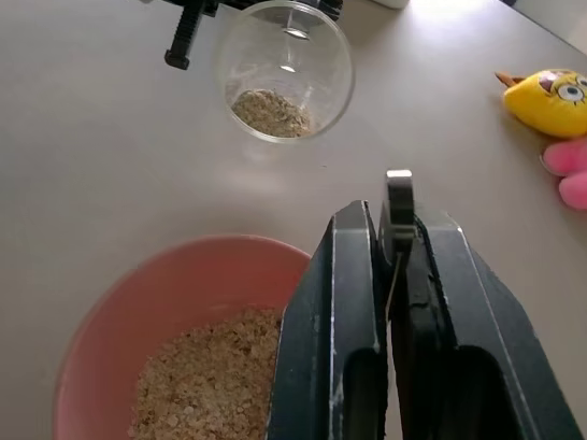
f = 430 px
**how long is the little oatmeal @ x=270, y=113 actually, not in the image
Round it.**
0.06 metres

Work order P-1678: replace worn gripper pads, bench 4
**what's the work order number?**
P-1678

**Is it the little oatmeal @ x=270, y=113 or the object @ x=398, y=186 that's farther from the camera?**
The little oatmeal

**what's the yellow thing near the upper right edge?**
A small toy with a face

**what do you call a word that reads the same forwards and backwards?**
It's called a palindrome.

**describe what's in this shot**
A black gripper is over a pale table with a pink bowl and a clear cup both holding tan flaky grains, plus a yellow toy with a face and a pink item at the right edge.

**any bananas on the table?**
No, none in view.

